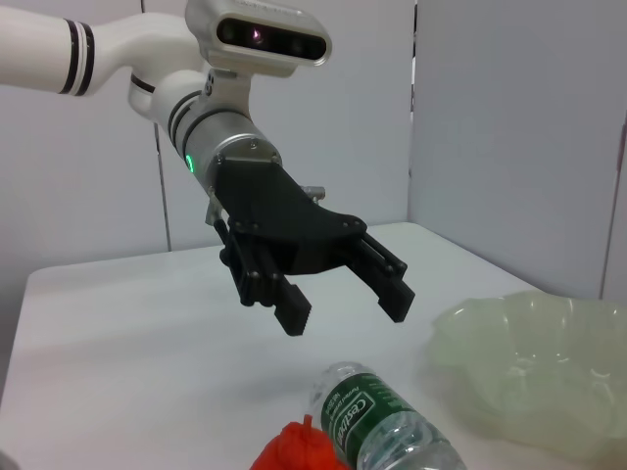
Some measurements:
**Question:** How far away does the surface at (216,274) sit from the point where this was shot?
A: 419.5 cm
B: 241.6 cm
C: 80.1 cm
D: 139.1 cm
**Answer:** C

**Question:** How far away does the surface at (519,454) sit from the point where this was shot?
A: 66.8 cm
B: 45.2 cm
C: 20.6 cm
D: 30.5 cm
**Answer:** B

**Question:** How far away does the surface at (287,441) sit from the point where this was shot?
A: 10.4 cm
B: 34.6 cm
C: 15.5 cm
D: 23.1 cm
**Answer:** B

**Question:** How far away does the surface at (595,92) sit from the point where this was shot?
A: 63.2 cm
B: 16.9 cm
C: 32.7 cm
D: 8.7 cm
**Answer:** A

